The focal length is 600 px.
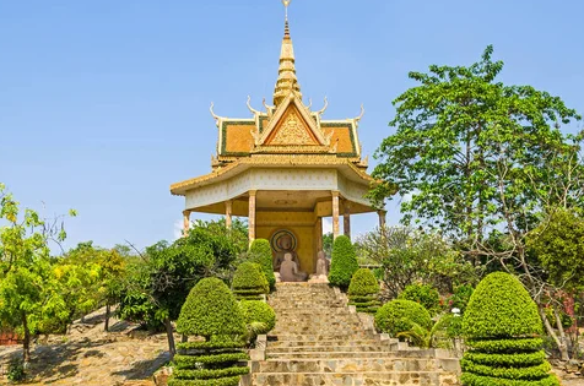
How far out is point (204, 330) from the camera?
10578mm

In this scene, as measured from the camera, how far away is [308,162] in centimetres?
2372

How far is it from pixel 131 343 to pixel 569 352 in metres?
16.6

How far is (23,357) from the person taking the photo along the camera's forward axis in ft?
75.0

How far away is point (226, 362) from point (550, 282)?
11538mm

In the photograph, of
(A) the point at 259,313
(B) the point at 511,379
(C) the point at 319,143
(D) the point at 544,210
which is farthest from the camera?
(C) the point at 319,143

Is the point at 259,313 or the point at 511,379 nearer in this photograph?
the point at 511,379

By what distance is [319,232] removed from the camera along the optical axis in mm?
28561

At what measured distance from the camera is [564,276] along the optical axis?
17.4m

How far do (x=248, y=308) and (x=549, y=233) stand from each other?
9.13 m

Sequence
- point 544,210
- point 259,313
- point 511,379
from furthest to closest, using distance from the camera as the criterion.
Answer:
point 544,210
point 259,313
point 511,379

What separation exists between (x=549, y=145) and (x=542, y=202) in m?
2.04

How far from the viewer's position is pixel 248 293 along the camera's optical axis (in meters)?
18.6

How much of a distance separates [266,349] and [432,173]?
958cm

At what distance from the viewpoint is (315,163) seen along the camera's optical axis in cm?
2359

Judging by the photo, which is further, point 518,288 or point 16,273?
point 16,273

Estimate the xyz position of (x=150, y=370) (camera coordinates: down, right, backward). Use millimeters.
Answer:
(6111, -4864, -20487)

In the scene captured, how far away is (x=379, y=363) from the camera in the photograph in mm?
12473

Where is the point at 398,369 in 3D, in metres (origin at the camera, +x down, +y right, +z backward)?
(3.72, 2.24, -12.47)

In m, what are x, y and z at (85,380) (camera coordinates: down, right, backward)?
(6.50, -7.16, -20.69)

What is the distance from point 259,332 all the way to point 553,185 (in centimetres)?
1053

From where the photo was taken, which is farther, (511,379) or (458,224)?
(458,224)

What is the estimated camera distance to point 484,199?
18822 millimetres
